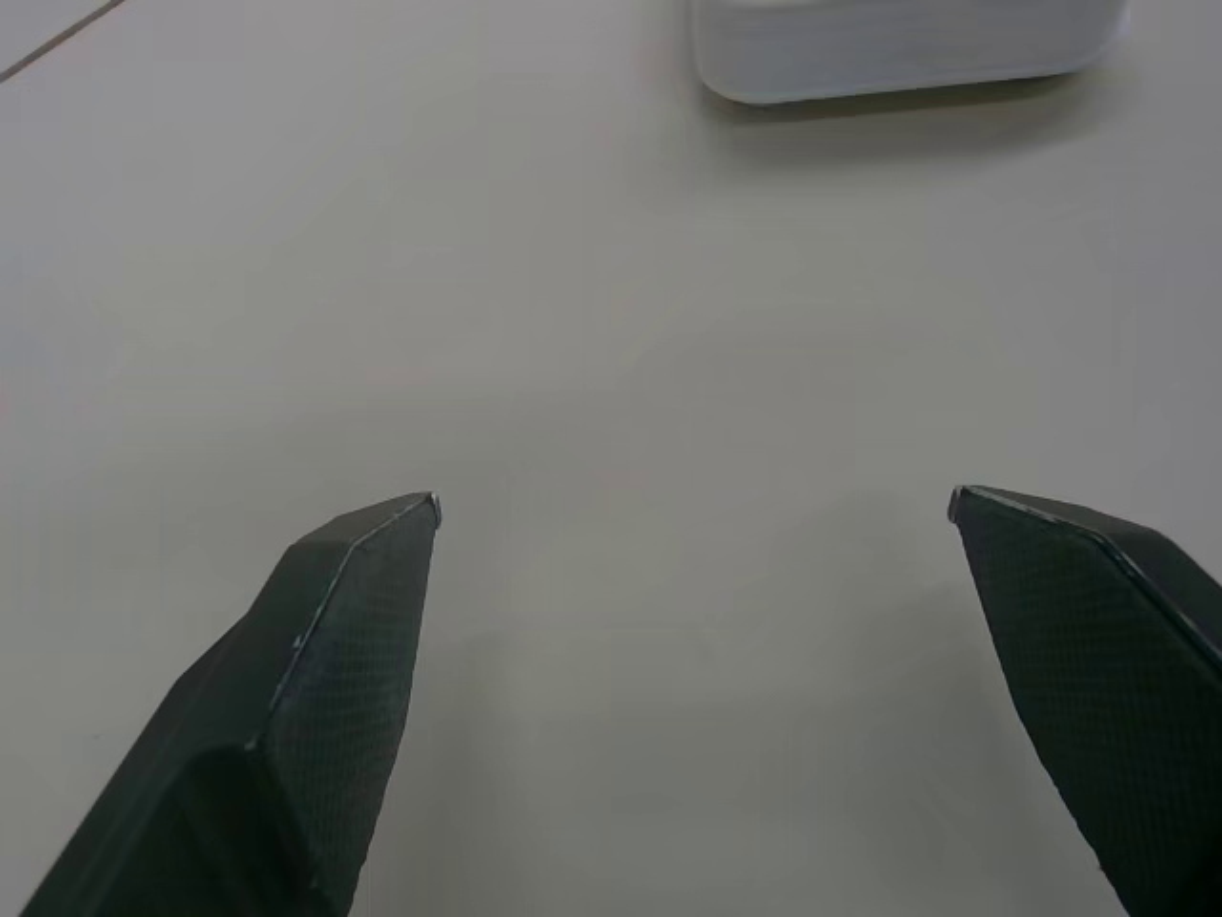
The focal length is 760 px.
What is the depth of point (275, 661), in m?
0.061
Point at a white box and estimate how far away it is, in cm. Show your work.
Location: (907, 46)
Edges: (694, 53), (1100, 53)
Apparent size = 1100 - 694 = 406 px
Physical size ~ 7.7 cm
Distance = focal length * physical size / apparent size = 760 * 7.7 / 406 = 14.4 cm
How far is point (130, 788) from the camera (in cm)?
5.5
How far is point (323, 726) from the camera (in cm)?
6.4
